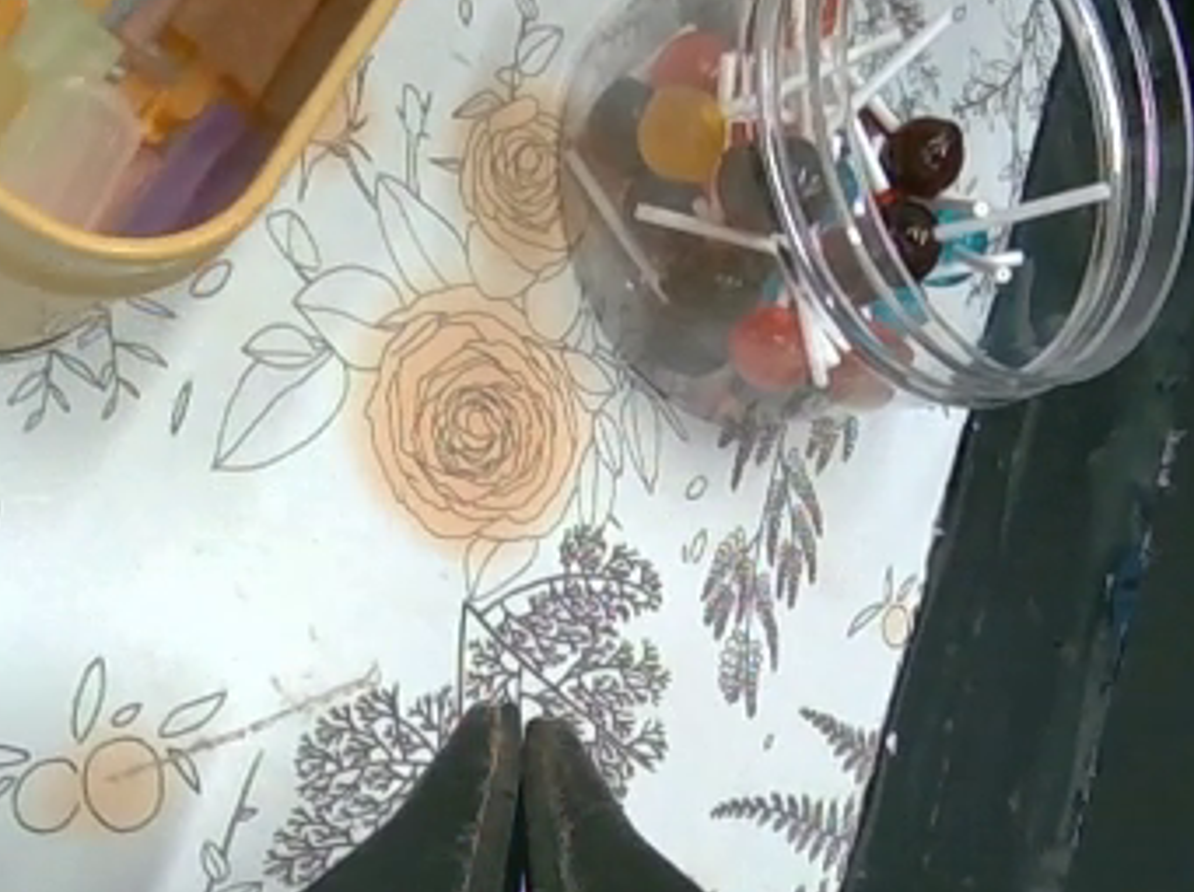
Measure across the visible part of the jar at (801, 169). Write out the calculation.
Physical size: about 10.9 cm
Edges: (573, 238), (1180, 56)
Size in the image = sqrt((1180 - 573)^2 + (238 - 56)^2) = 634 px
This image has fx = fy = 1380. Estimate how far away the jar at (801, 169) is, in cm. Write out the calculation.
Distance = focal length * physical size / size in the image = 1380 * 10.9 / 634 = 23.7 cm
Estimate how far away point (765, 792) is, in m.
0.252
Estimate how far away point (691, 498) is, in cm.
24.4
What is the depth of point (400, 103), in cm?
21.2
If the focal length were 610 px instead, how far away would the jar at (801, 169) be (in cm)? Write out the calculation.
Distance = focal length * physical size / size in the image = 610 * 10.9 / 634 = 10.5 cm
